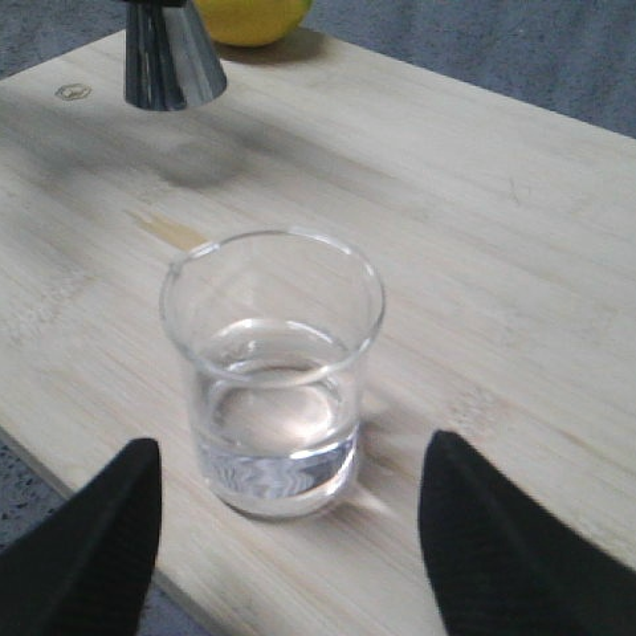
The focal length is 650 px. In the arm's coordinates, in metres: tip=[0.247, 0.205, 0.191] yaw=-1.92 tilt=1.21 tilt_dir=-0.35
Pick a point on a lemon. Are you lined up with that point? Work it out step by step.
Lemon: at (237, 23)
Where the gripper would land if lowered vertically: (307, 606)
Gap right in the image ≈ -0.026 m
Gap up in the image ≈ 0.282 m
Image right, in the arm's axes = (cos(yaw), sin(yaw)) = (cos(-1.92), sin(-1.92)) = (-0.342, -0.940)
Image up, in the arm's axes = (-sin(yaw), cos(yaw)) = (0.940, -0.342)
Move = gap right × image right + gap up × image up = -0.026 × (-0.342, -0.940) + 0.282 × (0.940, -0.342) = (0.274, -0.072) m
Target = tip + move = (0.247, 0.205) + (0.274, -0.072) = (0.521, 0.133) m
Length of the move = √(0.274² + (-0.072)²) = 0.283 m
Lined up (within 0.02 m)? 0.283 ≥ 0.02, so no
